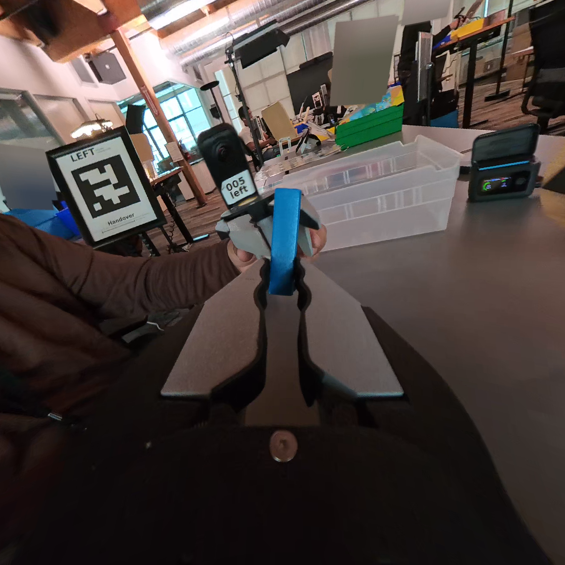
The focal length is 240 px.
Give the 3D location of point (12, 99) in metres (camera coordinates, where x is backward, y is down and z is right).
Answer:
(-3.306, -2.559, -3.766)

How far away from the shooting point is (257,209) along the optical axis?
0.859 feet

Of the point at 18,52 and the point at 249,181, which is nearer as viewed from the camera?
the point at 249,181

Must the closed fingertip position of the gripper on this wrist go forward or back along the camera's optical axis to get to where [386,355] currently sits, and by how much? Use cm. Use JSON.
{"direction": "back", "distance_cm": 7.8}

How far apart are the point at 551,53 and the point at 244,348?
2881 mm

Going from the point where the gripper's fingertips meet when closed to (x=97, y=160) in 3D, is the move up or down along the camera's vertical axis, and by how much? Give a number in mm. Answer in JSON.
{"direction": "up", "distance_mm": 348}

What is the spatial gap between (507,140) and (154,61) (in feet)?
21.904

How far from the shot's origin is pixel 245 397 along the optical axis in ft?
0.235

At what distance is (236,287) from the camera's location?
0.106m

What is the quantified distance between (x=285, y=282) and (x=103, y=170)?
0.854m

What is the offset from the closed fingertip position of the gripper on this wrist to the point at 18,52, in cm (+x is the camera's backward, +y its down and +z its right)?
(-323.4, -327.1, -377.7)

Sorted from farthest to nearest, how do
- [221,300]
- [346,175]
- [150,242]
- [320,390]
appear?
[150,242]
[346,175]
[221,300]
[320,390]

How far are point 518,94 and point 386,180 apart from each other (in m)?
6.098

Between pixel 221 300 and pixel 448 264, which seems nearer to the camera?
pixel 221 300

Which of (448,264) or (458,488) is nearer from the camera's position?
(458,488)

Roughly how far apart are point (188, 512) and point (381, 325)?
0.073 m

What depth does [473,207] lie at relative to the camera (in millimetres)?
380

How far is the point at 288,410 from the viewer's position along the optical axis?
0.211 m

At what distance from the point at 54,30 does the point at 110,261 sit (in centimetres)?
598.6

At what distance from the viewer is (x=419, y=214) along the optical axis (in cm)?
34.6

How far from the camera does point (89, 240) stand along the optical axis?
2.356 feet

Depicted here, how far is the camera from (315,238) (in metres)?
0.252

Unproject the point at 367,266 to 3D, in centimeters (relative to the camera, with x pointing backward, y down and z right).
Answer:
(-34.4, -2.3, 12.4)

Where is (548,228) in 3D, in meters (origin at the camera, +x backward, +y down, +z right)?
(-0.293, -0.067, 0.328)

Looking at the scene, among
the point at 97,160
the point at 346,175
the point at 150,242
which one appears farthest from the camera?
the point at 150,242

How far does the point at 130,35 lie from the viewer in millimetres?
4274

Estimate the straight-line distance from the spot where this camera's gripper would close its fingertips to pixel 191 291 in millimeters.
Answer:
278
